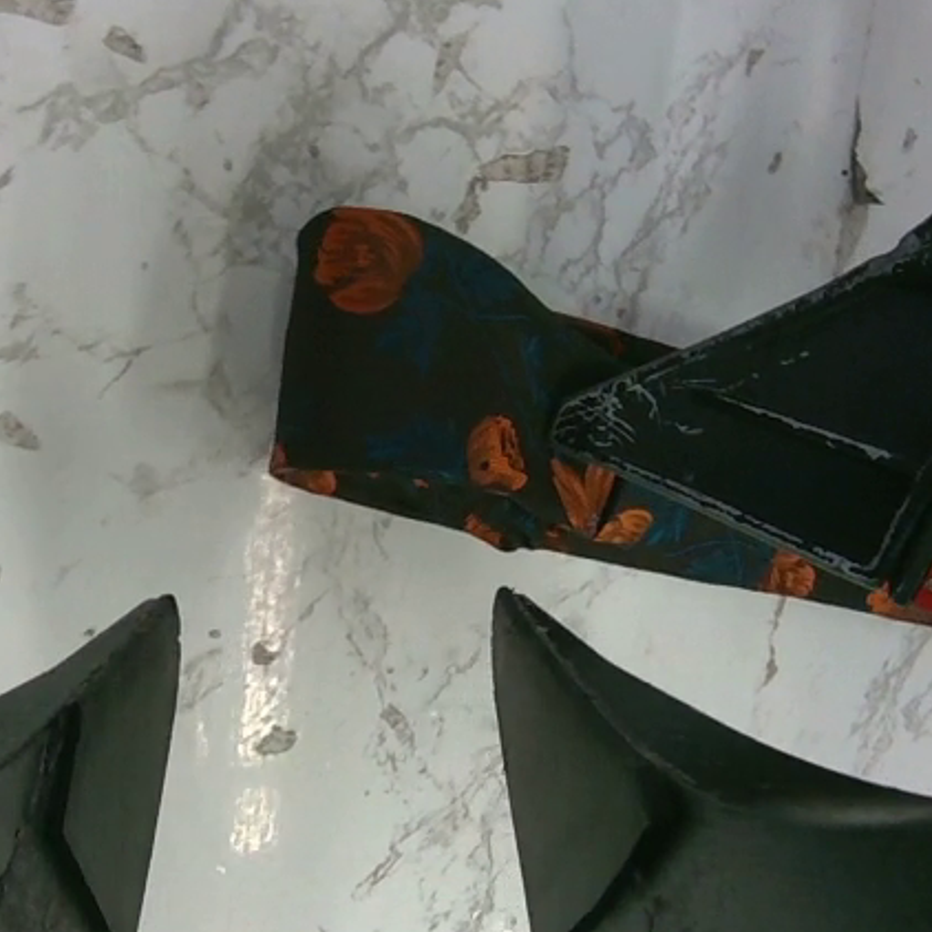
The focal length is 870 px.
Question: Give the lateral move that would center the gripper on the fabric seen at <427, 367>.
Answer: right 2.0 cm

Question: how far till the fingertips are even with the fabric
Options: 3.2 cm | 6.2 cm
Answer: 6.2 cm

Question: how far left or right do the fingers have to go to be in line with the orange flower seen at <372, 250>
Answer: right 0.8 cm

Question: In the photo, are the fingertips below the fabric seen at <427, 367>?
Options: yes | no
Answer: yes

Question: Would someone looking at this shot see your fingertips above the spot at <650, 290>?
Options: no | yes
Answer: no

